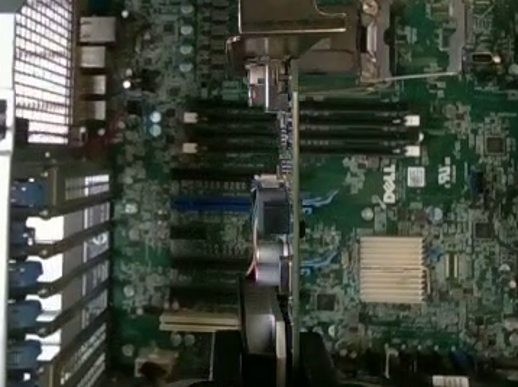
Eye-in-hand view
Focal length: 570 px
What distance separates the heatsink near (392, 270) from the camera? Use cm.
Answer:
38.2cm.
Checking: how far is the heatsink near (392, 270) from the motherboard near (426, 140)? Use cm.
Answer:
9.2cm or so.
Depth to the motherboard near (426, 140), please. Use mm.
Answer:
Its depth is about 392mm.
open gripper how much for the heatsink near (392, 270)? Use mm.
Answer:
My estimate is 46mm.
